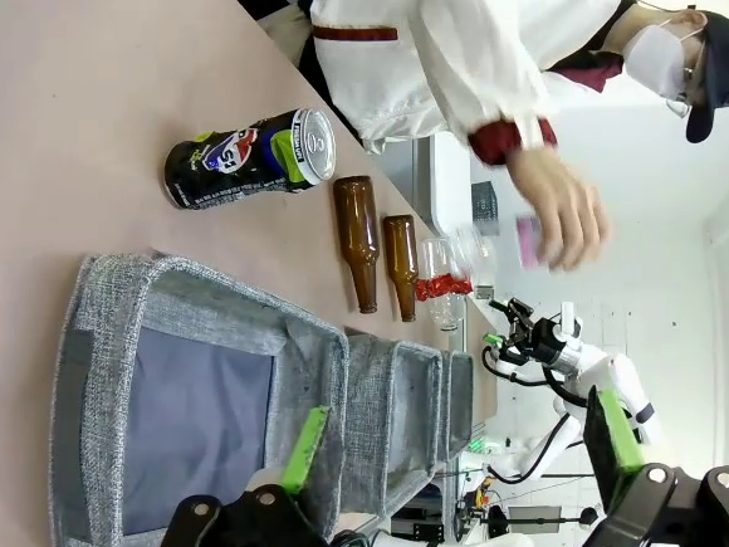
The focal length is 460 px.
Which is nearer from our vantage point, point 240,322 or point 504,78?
point 240,322

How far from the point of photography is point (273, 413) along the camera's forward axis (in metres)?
0.45

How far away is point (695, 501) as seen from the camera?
79mm

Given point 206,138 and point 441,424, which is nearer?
point 206,138

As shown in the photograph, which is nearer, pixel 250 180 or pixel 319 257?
pixel 250 180

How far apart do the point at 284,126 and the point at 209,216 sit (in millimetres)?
132

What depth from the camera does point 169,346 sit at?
32.9cm

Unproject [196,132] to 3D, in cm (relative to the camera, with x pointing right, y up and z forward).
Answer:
(-14.9, 12.6, 37.5)

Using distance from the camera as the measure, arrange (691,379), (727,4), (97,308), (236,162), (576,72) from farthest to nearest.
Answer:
(691,379) > (727,4) > (576,72) > (236,162) > (97,308)

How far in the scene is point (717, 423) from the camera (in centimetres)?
246.5

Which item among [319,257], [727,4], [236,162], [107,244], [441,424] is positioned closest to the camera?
[107,244]

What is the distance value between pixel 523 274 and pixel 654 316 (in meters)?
1.10

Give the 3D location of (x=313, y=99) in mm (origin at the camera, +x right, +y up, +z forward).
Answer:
(-69, 233, 581)

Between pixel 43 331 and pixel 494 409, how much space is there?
281.5 cm

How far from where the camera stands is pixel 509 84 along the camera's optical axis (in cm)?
46.0

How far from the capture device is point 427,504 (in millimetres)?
2114

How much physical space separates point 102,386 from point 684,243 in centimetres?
387.1

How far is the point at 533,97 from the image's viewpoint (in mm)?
458

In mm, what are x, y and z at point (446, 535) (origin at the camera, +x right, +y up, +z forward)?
(364, -1176, 1799)

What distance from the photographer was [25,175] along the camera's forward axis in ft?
0.73

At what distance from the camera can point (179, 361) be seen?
13.31 inches

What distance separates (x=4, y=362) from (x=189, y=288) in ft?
0.49

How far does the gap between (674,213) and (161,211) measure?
371.3 centimetres
